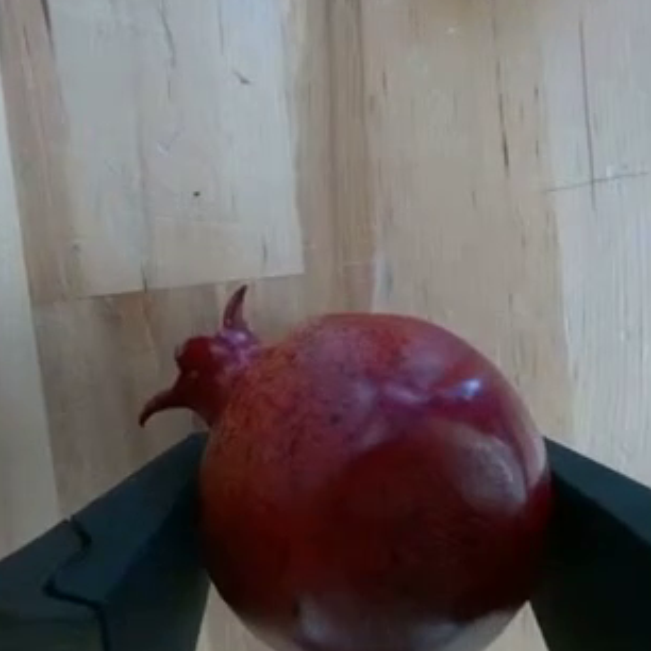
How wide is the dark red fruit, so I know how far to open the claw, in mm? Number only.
58
